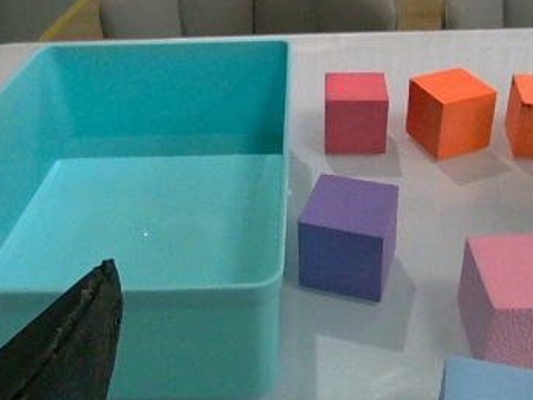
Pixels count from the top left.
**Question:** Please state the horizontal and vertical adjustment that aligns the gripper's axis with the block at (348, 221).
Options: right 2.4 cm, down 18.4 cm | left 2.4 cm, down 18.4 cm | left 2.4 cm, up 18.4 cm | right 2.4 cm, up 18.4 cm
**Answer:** right 2.4 cm, down 18.4 cm

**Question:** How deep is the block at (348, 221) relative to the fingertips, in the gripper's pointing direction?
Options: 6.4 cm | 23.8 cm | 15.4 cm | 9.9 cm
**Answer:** 23.8 cm

